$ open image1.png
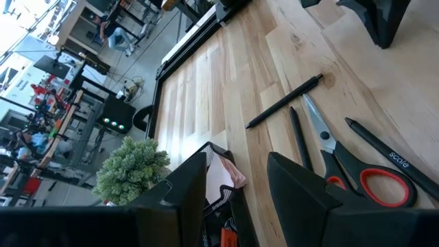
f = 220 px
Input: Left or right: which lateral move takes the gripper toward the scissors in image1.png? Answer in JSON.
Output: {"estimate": "right"}
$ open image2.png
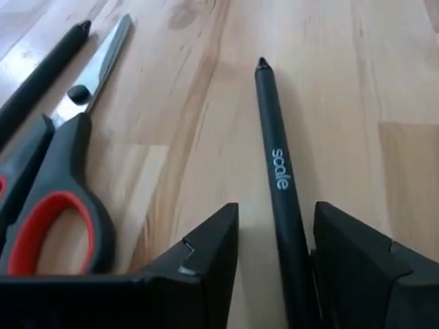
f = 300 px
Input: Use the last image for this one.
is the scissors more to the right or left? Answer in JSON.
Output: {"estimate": "left"}
